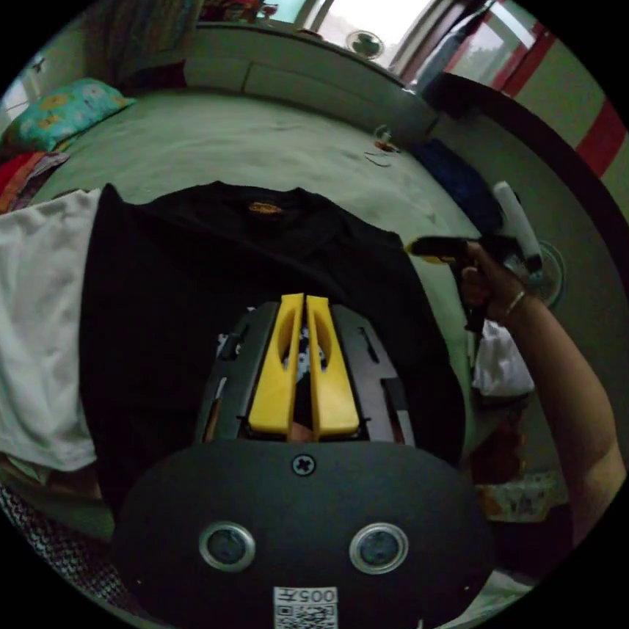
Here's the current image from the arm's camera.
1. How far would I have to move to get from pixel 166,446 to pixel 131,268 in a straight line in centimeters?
25.3 centimetres
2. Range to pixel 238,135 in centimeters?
51.7 centimetres
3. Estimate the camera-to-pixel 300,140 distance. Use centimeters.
66.6 centimetres
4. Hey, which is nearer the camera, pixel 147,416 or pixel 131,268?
Pixel 147,416
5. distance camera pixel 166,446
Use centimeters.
18.6 centimetres
